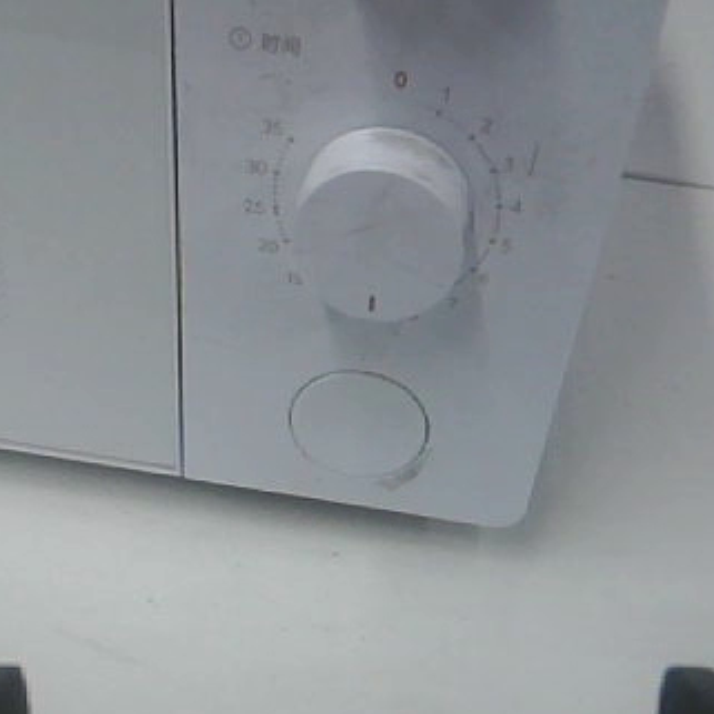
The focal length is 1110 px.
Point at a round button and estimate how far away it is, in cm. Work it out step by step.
Pixel: (359, 423)
Edge pixels: (292, 424), (428, 424)
Size in pixels = 428 - 292 = 136 px
Physical size ≈ 3.5 cm
Depth = focal length · physical size / size in pixels = 1110 · 3.5 / 136 = 28.6 cm
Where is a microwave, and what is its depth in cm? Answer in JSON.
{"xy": [225, 223], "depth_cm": 24.7}
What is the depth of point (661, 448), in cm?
35.9
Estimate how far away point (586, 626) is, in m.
0.298
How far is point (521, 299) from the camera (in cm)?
24.9
